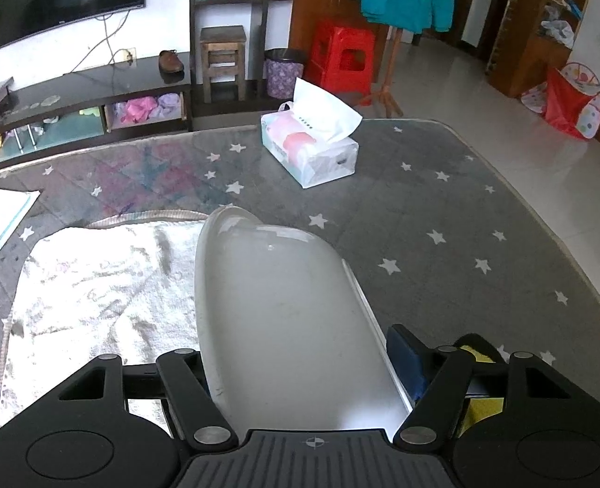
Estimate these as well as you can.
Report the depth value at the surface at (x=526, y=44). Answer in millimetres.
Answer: 2541
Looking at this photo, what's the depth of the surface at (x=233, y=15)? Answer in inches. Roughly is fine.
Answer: 70
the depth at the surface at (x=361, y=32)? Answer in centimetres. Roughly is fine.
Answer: 185
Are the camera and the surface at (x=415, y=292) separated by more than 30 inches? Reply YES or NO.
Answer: NO.
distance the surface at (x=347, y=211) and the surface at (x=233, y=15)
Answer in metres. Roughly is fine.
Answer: 1.95
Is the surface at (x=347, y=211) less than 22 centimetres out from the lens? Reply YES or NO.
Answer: NO.
